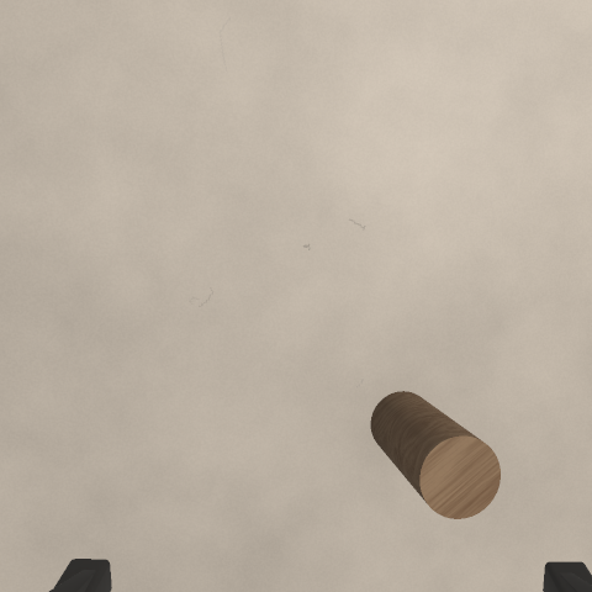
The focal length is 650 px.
> does the gripper's pointing line pass within 5 centimeters of the cylinder
Yes
> Given the gripper's current pointing direction, how far ahead of the fingertips is the cylinder?
2.8 centimeters from the fingertips.
> How far is the point at (549, 433) laterally from where the fingertips are?
8.7 centimeters right to line up with the point at (549, 433).
> What is the remaining forward travel for the fingers to reach the point at (252, 550)?
Around 7.1 centimeters forward.
> Compared with the jaws, is the point at (252, 550) on the left or the right?
That's left.
> Quick check: fingertips to the point at (549, 433), along the approach axis, how far?
Something like 9.6 centimeters.
